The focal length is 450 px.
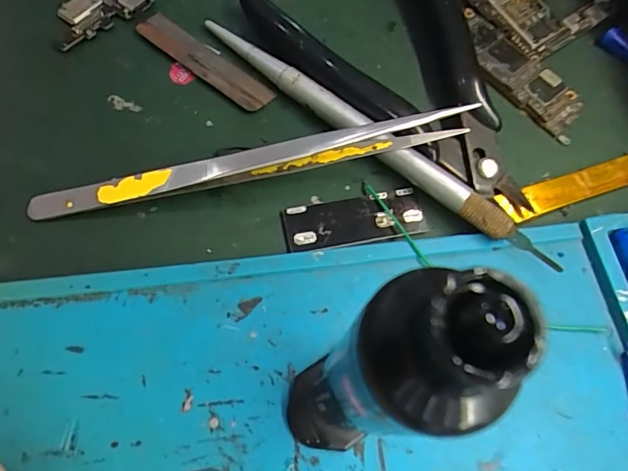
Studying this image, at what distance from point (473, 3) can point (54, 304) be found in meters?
0.181

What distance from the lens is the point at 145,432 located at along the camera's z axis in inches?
4.45

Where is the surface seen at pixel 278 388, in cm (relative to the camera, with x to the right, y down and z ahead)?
(-0.9, 4.1, 11.9)

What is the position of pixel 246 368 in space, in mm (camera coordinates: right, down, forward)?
(-18, 36, 121)

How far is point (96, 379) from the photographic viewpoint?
11.7cm

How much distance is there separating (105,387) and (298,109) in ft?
0.338

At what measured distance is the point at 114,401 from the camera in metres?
0.115

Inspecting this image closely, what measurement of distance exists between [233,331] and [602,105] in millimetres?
154

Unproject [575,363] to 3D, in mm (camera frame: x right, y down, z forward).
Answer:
(74, 36, 126)

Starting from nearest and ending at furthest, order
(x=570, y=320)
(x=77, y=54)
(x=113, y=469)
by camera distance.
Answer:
1. (x=113, y=469)
2. (x=570, y=320)
3. (x=77, y=54)

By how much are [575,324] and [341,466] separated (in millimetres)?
79

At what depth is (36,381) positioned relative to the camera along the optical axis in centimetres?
11.6

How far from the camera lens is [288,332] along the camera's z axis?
12.5 cm

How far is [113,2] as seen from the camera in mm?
168

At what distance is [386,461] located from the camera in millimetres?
114

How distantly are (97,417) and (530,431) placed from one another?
0.371ft

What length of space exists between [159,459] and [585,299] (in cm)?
12.8

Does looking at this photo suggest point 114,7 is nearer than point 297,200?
No

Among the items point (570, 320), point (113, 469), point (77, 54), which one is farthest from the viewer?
point (77, 54)

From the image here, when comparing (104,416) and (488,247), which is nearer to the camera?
(104,416)

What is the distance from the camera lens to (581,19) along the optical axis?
0.177 metres

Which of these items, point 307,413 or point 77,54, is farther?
point 77,54

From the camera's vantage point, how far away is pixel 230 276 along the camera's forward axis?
129mm
